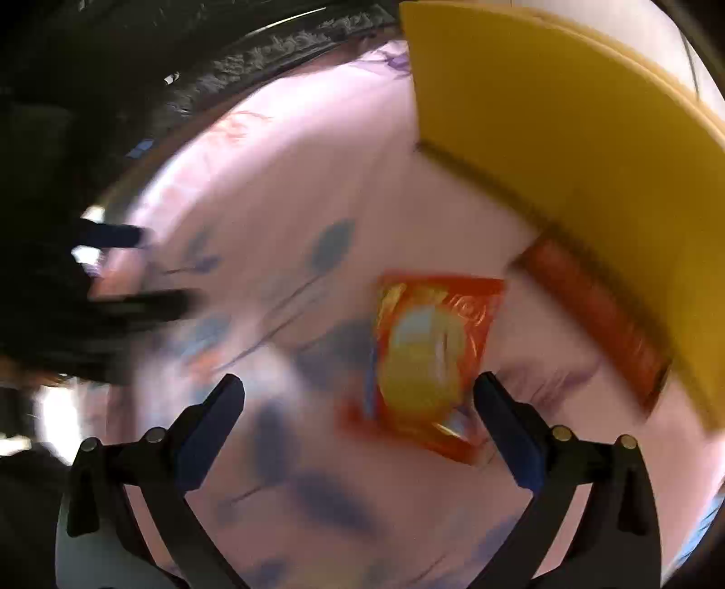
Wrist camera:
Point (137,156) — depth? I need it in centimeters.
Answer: 28.1 centimeters
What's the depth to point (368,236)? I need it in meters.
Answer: 0.156 meters
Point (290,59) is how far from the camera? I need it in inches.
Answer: 12.4 inches
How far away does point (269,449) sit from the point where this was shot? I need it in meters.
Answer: 0.121 meters
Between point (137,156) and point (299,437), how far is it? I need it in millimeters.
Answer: 444 millimeters
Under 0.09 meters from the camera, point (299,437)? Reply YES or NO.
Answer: NO
